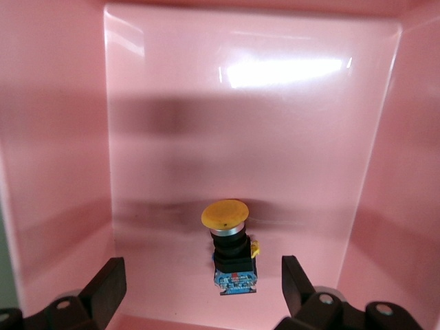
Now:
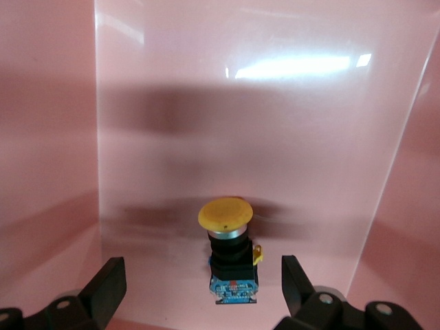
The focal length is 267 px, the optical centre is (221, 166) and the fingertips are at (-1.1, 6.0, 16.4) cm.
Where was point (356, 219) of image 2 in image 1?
[341, 212]
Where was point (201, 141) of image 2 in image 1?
[202, 146]
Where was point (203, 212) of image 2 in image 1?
[205, 213]
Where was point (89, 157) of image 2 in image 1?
[101, 161]
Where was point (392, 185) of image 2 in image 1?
[370, 180]
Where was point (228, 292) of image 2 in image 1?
[231, 283]
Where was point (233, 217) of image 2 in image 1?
[232, 216]
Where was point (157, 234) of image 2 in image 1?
[165, 235]
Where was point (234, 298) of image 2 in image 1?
[236, 288]
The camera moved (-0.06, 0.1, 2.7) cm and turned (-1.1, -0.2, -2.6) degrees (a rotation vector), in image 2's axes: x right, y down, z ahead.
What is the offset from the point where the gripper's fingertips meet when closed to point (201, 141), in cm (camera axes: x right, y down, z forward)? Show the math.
Same point in image 1: (202, 146)
Lens distortion: small
With the camera's turn undone = (202, 146) rotated by (1.1, 0.2, 2.6) degrees = (204, 140)
Shift in x = 204 - 201 = 3 px, too small to triangulate
Estimated depth ~ 19.4 cm
Right of the camera = (x - centre x) * depth / focal length = (201 - 221) * 19.4 / 267 = -1.5 cm
Down from the camera = (y - centre y) * depth / focal length = (141 - 166) * 19.4 / 267 = -1.8 cm
Offset = (right, down, depth) - fingertips = (-1.5, -1.8, 19.4) - (-1.1, 6.0, 16.4) = (-0.4, -7.8, 3.0) cm
Would the fingertips close on that exact spot? no
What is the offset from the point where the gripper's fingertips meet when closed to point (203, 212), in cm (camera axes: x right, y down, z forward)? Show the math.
Same point in image 1: (205, 213)
Lens distortion: small
With the camera's turn undone = (205, 213) rotated by (1.1, 0.2, 2.6) degrees = (204, 207)
Shift in y = 207 - 212 = -5 px, too small to triangulate
Estimated depth ~ 19.3 cm
Right of the camera = (x - centre x) * depth / focal length = (203 - 221) * 19.3 / 267 = -1.3 cm
Down from the camera = (y - centre y) * depth / focal length = (212 - 166) * 19.3 / 267 = 3.3 cm
Offset = (right, down, depth) - fingertips = (-1.3, 3.3, 19.3) - (-1.1, 6.0, 16.4) = (-0.2, -2.7, 2.9) cm
Would the fingertips close on that exact spot? no
